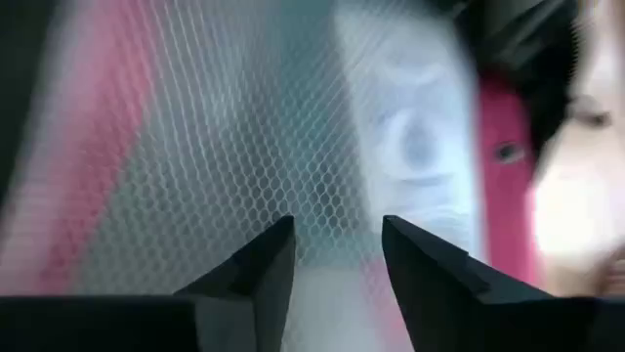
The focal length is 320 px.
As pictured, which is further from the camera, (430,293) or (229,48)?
(229,48)

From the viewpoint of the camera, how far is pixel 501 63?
172mm

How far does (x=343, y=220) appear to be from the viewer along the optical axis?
0.127 meters

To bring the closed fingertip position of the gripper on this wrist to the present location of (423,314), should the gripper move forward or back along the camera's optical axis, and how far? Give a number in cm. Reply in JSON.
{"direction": "back", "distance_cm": 3.2}

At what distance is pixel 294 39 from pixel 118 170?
0.080 meters

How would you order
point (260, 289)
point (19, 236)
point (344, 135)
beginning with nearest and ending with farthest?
1. point (260, 289)
2. point (19, 236)
3. point (344, 135)

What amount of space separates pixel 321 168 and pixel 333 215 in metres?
0.019

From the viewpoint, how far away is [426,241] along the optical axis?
0.083 m

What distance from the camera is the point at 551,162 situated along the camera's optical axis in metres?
0.346

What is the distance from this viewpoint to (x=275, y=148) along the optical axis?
0.391 feet

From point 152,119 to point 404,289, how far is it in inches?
3.72

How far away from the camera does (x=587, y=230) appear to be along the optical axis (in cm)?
36.2

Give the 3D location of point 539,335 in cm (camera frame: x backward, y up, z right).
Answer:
(-4.3, -2.2, 3.1)

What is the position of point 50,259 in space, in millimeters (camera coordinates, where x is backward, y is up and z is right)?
(-90, -24, -76)

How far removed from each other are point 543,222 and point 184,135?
1.226 ft

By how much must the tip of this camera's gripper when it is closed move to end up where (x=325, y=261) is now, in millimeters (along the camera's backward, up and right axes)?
(-13, -14, -6)

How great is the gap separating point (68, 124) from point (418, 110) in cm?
13.5

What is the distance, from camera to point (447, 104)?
0.512ft

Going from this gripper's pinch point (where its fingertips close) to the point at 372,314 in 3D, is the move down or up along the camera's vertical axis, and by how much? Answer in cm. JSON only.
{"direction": "down", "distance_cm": 3.8}

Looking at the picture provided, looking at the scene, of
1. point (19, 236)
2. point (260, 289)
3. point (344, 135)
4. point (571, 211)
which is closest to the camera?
point (260, 289)

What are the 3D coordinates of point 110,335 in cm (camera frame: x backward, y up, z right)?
(-3.5, -1.8, -2.2)

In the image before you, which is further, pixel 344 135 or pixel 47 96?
pixel 344 135

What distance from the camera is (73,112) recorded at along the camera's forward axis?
0.095 metres

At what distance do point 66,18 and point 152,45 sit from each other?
2.4cm

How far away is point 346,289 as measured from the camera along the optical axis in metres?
0.125

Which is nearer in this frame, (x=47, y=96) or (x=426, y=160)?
(x=47, y=96)

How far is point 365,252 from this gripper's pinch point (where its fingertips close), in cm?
2.6
